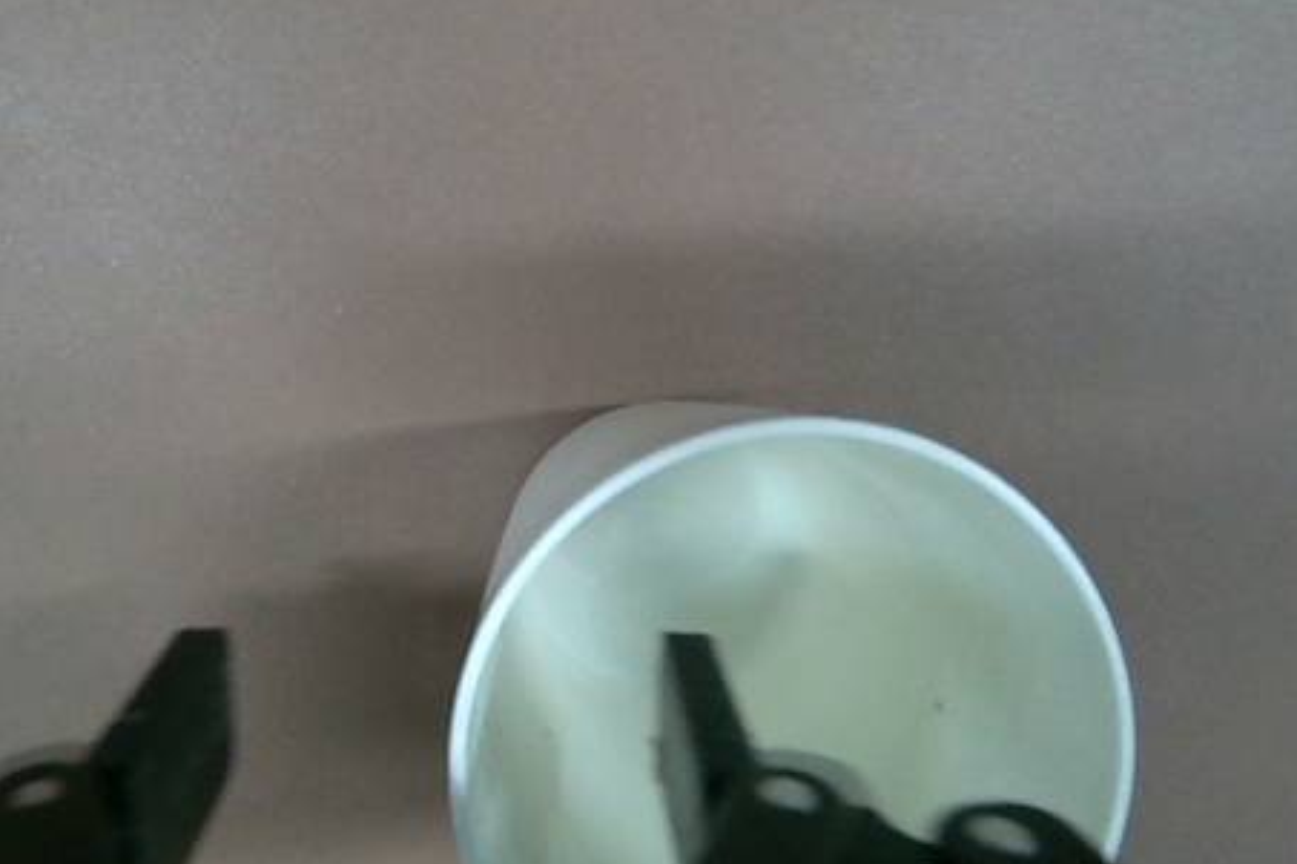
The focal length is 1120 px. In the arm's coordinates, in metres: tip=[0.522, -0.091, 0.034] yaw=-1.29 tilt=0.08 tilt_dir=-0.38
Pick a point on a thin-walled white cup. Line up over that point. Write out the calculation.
Thin-walled white cup: pixel (908, 621)
Where the gripper would land: (444, 636)
Offset right in the image: about 0.070 m
Offset up in the image: about 0.013 m
Image right, in the arm's axes = (cos(yaw), sin(yaw)) = (cos(-1.29), sin(-1.29)) = (0.277, -0.961)
Image up, in the arm's axes = (-sin(yaw), cos(yaw)) = (0.961, 0.277)
Move = offset right * image right + offset up * image up = 0.070 * (0.277, -0.961) + 0.013 * (0.961, 0.277) = (0.032, -0.064) m
Target = tip + move = (0.522, -0.091) + (0.032, -0.064) = (0.554, -0.155) m
Length of the move = sqrt(0.032^2 + (-0.064)^2) = 0.072 m
Lined up before the move (within 0.02 m)? 0.072 >= 0.02, so no
